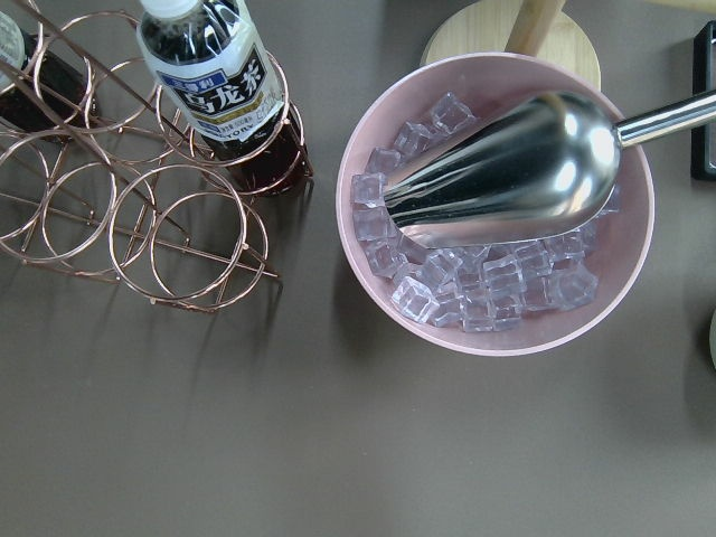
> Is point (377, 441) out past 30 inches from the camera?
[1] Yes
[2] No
2
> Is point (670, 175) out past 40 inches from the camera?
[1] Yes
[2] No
2
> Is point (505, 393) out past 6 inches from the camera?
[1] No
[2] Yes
2
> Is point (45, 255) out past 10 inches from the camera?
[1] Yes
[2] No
1
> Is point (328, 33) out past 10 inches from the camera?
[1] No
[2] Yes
2
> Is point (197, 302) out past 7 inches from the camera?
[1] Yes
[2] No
1
